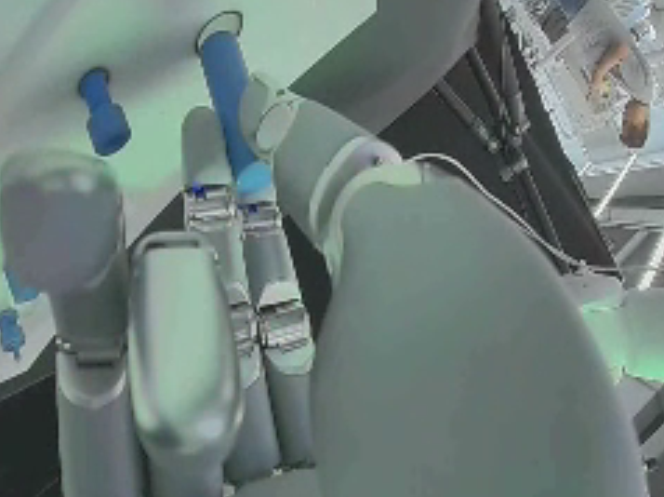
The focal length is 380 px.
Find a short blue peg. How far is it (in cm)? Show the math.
Pixel: (104, 107)
Endpoints: (88, 69), (116, 152)
Apparent span = sqrt((116 - 88)^2 + (152 - 69)^2) = 88 px
Physical span ≈ 2.4 cm
Distance = focal length * physical span / apparent span = 380 * 2.4 / 88 = 10.4 cm
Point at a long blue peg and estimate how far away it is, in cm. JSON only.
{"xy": [224, 96], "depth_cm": 12.4}
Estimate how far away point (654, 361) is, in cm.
33.2
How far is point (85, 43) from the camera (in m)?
0.088
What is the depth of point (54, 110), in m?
0.096
